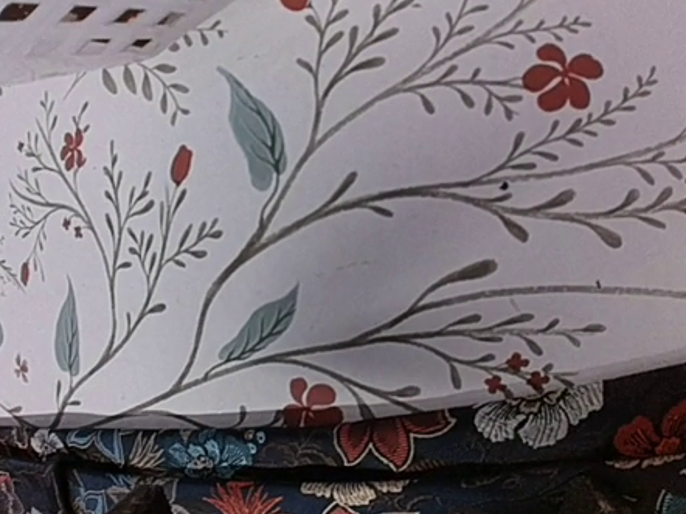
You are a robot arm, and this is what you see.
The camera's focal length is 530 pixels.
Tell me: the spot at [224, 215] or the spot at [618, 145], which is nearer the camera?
The spot at [618, 145].
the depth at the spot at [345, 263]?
11 cm.
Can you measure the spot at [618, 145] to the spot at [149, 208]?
11 cm.
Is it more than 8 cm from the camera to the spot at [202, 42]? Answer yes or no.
Yes.
